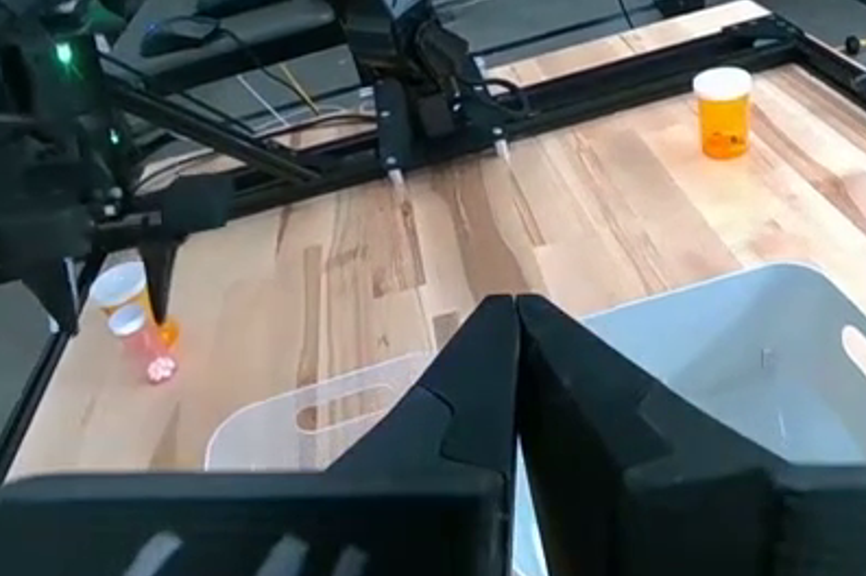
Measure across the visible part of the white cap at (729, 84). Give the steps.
Actual size ≈ 4.5 cm
Endpoints: (694, 84), (751, 84)
Size in pixels = 751 − 694 = 57 px
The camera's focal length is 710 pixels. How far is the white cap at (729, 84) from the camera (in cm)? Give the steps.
Depth = focal length × actual size ÷ size in pixels = 710 × 4.5 ÷ 57 = 56.1 cm
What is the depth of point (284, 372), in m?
0.511
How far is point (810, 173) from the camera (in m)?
0.561
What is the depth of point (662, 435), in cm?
6.4
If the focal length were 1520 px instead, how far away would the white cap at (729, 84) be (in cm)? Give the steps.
Depth = focal length × actual size ÷ size in pixels = 1520 × 4.5 ÷ 57 = 120.0 cm
